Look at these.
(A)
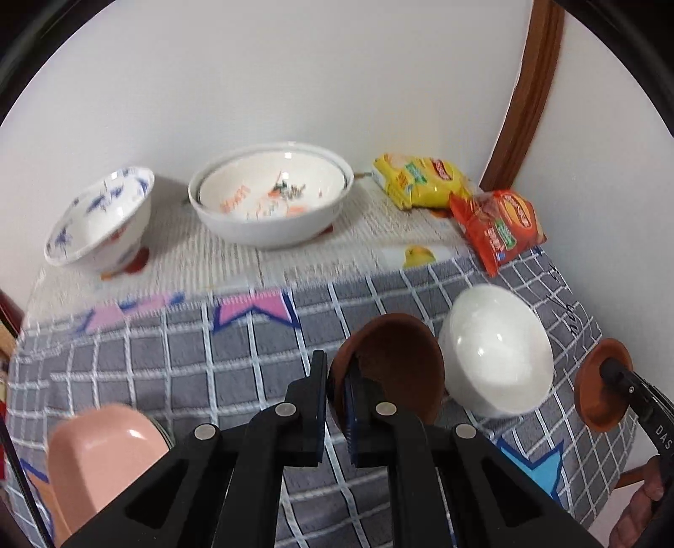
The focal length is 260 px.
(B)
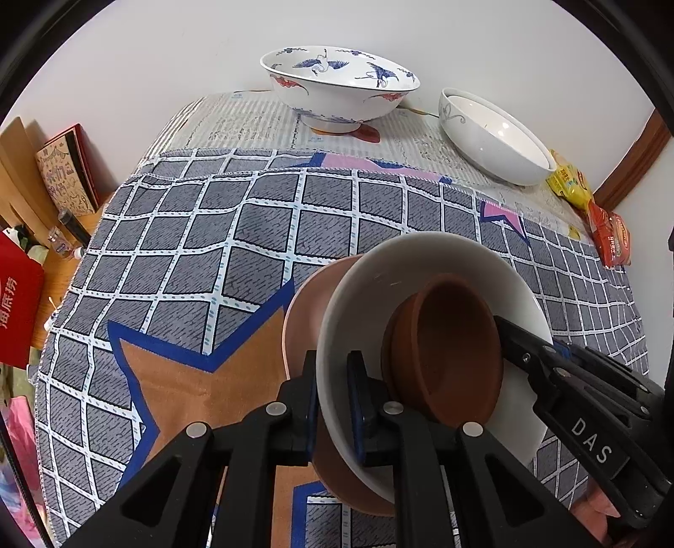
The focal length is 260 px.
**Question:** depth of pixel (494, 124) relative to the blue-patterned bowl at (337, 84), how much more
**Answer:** About 13.3 centimeters

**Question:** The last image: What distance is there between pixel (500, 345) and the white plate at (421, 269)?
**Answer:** About 6.0 centimeters

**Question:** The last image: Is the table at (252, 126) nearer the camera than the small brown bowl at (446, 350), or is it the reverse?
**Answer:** The small brown bowl

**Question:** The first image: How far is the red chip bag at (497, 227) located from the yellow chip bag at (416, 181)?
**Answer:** About 13.1 centimeters

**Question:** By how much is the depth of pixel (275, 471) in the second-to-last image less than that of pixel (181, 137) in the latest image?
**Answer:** 16.8 centimeters

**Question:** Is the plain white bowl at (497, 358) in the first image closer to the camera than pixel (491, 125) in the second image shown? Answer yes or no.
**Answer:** Yes

